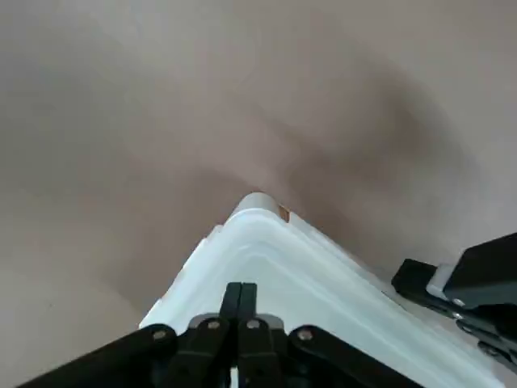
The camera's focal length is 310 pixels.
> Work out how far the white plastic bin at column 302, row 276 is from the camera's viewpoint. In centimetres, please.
Roughly 15.6 centimeters from the viewpoint.
